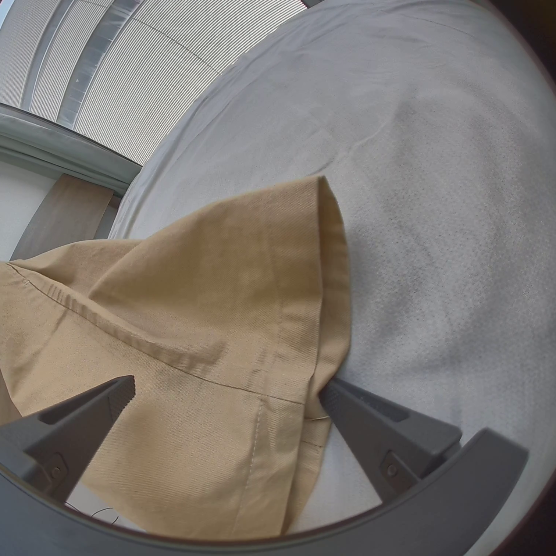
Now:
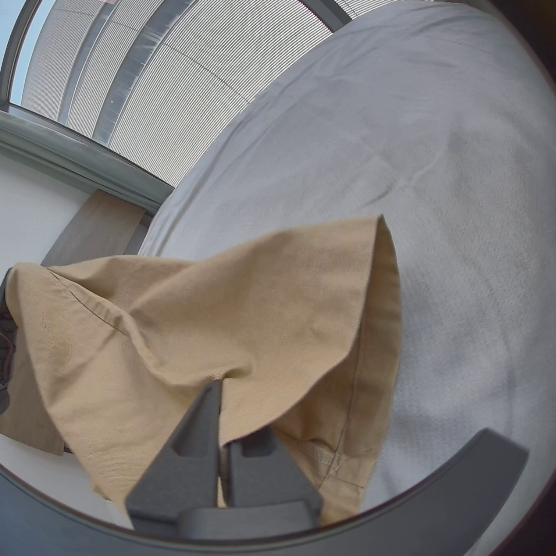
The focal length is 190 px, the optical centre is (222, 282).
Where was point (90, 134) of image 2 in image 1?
[55, 116]
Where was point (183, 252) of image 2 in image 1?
[147, 233]
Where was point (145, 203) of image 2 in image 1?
[113, 184]
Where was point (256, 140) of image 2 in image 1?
[218, 116]
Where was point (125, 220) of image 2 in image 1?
[93, 203]
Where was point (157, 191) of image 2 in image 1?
[125, 171]
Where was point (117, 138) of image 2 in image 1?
[83, 118]
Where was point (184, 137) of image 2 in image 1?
[151, 114]
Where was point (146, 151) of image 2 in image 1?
[112, 130]
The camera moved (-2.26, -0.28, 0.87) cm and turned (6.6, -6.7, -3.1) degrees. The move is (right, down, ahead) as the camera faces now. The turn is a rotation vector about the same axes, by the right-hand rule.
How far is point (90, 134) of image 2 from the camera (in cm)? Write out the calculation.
In image 1: (55, 116)
Lens distortion: too large to triangulate
Depth ≈ 90.3 cm
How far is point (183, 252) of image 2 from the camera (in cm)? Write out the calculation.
In image 1: (147, 233)
Lens distortion: small
Corrected for the turn = (147, 233) rotated by (-6.6, 6.7, 3.1) degrees = (175, 254)
Shift in x = 175 - 183 = -8 px, too small to triangulate
Depth ≈ 37.5 cm
